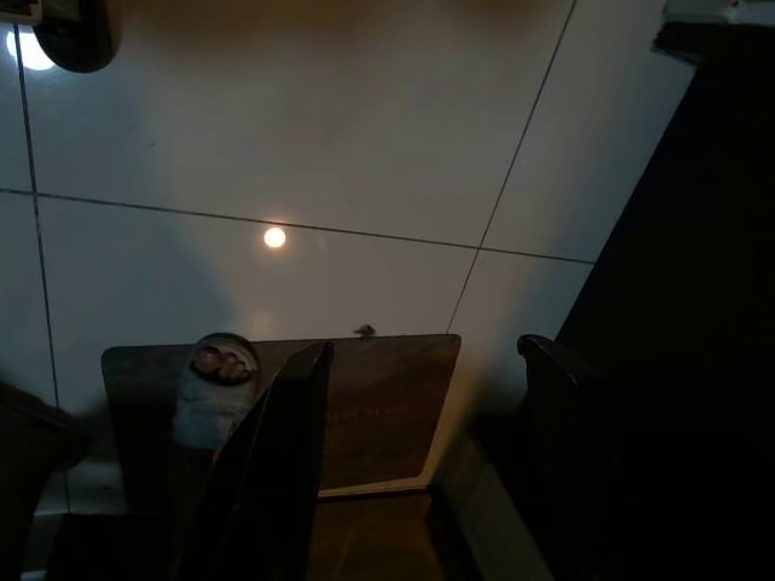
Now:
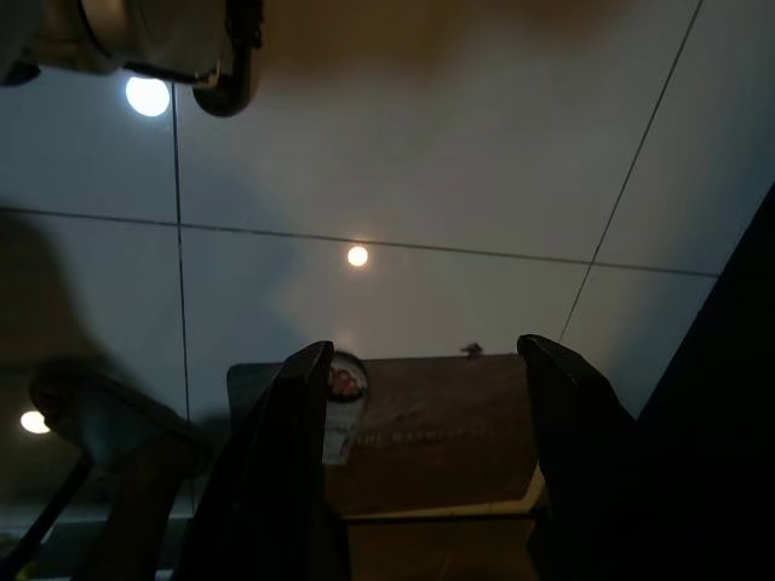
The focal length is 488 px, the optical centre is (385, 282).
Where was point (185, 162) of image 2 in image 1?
[39, 125]
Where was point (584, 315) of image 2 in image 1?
[473, 298]
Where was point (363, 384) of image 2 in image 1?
[253, 366]
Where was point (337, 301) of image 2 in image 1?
[222, 282]
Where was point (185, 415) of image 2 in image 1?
[54, 403]
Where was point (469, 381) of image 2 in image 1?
[362, 363]
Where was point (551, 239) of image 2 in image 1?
[440, 223]
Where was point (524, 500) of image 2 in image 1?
[421, 476]
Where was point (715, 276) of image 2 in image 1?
[591, 263]
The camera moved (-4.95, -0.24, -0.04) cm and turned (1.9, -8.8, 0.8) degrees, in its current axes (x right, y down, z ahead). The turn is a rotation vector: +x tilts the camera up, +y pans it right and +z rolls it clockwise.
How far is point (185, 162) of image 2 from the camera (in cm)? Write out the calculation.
Match in image 1: (39, 125)
Lens distortion: small
With the camera's turn undone = (39, 125) rotated by (-1.9, 8.8, -0.8) degrees = (142, 159)
Parallax in x = 142 - 185 = -43 px
Pixels from centre = 142 - 385 = -243 px
Depth = (focal length * move right - pixels from centre * move ahead) / parallax = (488 * (-4.95) - (-243) * (-0.04)) / (-43) = (-2415.6 - 9.72) / (-43) = -2425.32 / (-43) = 56.4 cm
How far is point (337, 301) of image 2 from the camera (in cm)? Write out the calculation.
Match in image 1: (222, 282)
Lens distortion: small
With the camera's turn undone = (222, 282) rotated by (-1.9, 8.8, -0.8) degrees = (302, 300)
Parallax in x = 302 - 337 = -35 px
Pixels from centre = 302 - 385 = -83 px
Depth = (focal length * move right - pixels from centre * move ahead) / parallax = (488 * (-4.95) - (-83) * (-0.04)) / (-35) = (-2415.6 - 3.32) / (-35) = -2418.92 / (-35) = 69.1 cm
